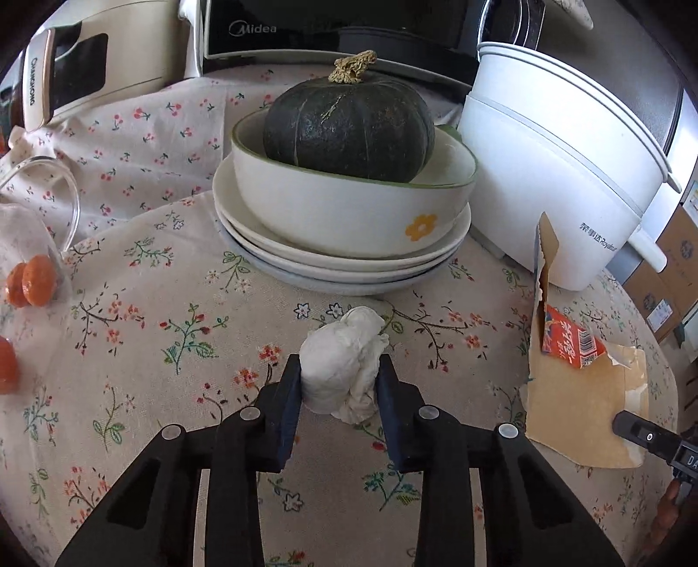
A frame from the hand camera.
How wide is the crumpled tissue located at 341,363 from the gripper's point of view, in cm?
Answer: roughly 3.3 centimeters
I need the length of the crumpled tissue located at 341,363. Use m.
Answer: roughly 0.048 meters
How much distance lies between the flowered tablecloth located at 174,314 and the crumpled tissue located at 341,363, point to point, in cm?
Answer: roughly 10.0 centimeters
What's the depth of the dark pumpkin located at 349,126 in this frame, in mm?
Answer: roughly 100 millimeters
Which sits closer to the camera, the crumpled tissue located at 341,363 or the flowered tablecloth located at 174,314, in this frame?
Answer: the crumpled tissue
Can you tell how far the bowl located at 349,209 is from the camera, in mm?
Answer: roughly 102 millimeters
